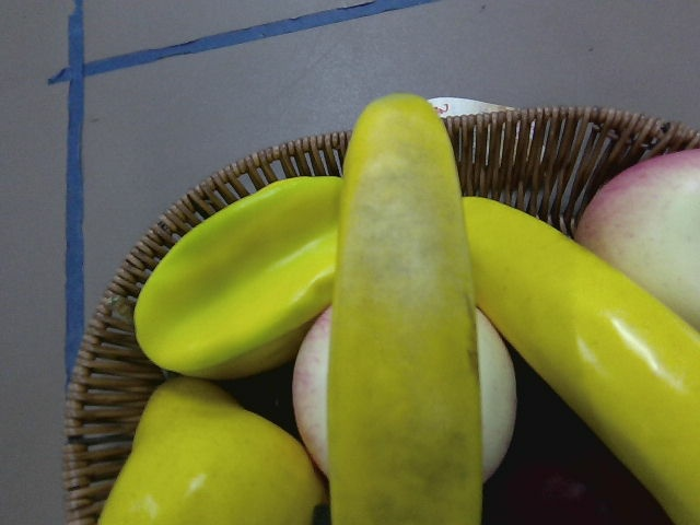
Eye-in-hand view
| the point at (278,194) distance from lens | 18 centimeters |
| the point at (307,261) distance from lens | 18 centimeters |
| the point at (668,201) distance from lens | 16 centimeters |
| the point at (419,498) distance from lens | 11 centimeters |
| the point at (574,419) distance from lens | 16 centimeters |
| the point at (51,27) distance from lens | 31 centimeters |
| the point at (668,201) to the point at (307,261) dist | 12 centimeters |
